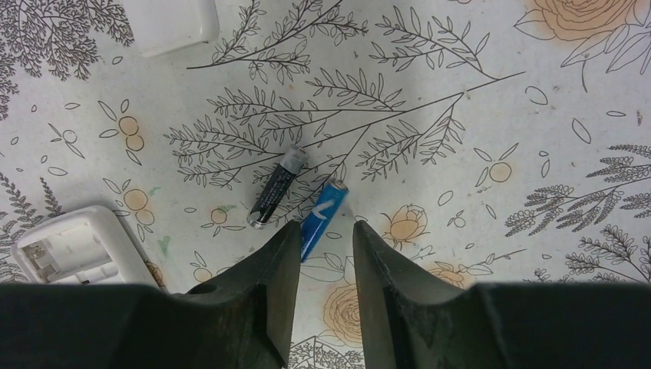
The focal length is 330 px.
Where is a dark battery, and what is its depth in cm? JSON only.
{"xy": [295, 159], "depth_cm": 14.2}
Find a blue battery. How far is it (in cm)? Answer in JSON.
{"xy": [335, 190], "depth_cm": 14.9}
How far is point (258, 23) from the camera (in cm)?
13.4
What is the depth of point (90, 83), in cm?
14.8
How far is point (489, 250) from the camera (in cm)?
15.6
